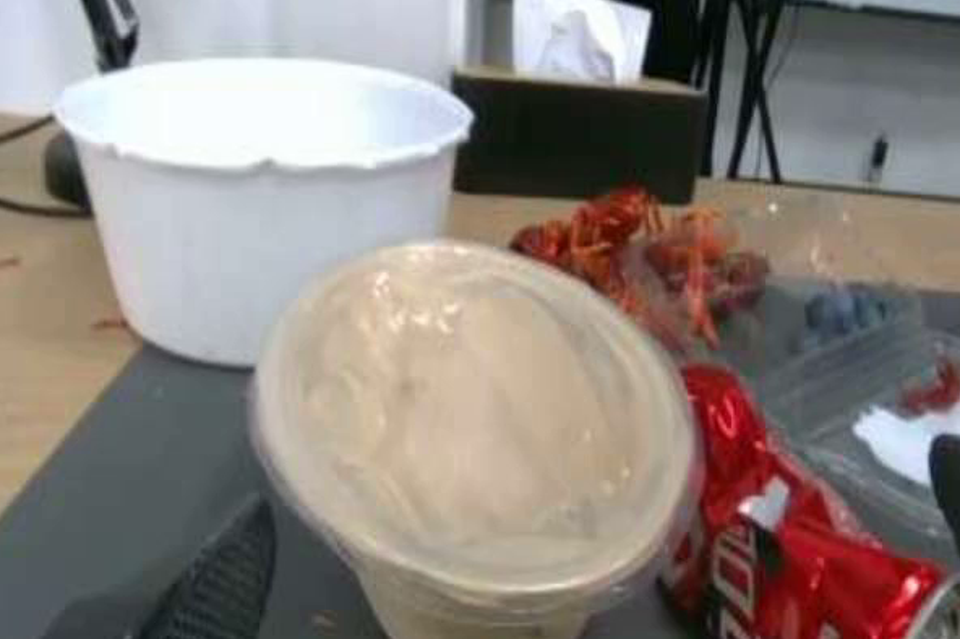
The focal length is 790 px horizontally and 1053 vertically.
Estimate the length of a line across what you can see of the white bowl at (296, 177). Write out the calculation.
Actual span: about 20.6 cm
Edge pixels: (103, 244), (471, 118)
Apparent span = sqrt((471 - 103)^2 + (244 - 118)^2) = 389 px
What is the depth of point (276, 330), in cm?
28.7
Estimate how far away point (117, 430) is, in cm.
36.8
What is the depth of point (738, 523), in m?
0.27
